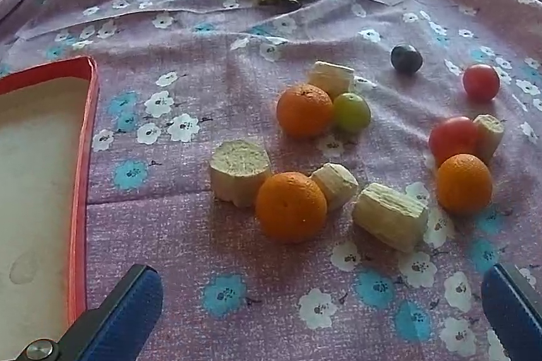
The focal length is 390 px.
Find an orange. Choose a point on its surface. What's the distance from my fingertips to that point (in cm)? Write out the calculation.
Where the fingertips would meet: at (322, 257), depth ≈ 13.1 cm
Orange: at (290, 206), depth ≈ 18.5 cm
Forward = object depth − fingertip depth = 18.5 − 13.1 = 5.4 cm
Right of the fingertips ≈ -1.6 cm
Down from the fingertips ≈ -1.0 cm
Straight-line distance = √(forward² + right² + down²) = √(5.4² + (-1.6)² + (-1.0)²) = 5.7 cm
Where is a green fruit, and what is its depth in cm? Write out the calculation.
Position in the image: (353, 115)
Edges: (352, 93), (352, 132)
Apparent size = 132 − 93 = 39 px
True size ≈ 2.7 cm
Distance from the camera = focal length × true size / apparent size = 390 × 2.7 / 39 = 27.0 cm
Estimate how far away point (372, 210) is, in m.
0.195
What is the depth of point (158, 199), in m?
0.212
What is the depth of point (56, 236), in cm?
18.1
